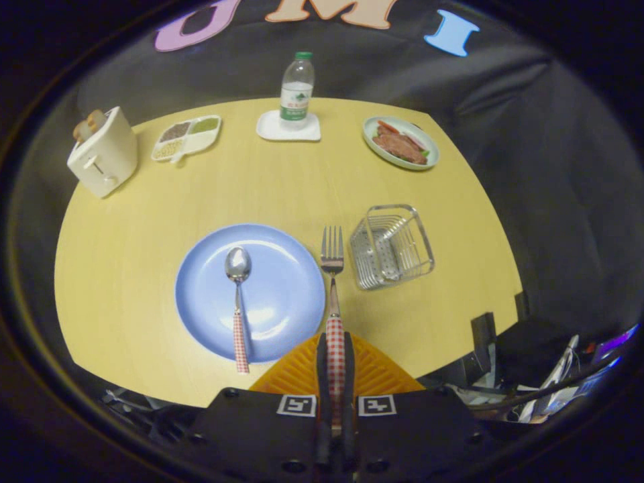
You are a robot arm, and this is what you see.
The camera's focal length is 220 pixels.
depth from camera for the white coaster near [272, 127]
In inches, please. 17 in.
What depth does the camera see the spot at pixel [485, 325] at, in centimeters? Roughly 29 cm.
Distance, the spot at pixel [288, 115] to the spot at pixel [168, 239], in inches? Somewhere around 14 in.
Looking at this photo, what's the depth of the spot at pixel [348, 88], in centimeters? 54 cm from the camera.
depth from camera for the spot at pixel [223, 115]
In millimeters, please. The camera is 435 mm from the spot at pixel [223, 115].
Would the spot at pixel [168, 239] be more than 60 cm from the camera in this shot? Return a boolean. False
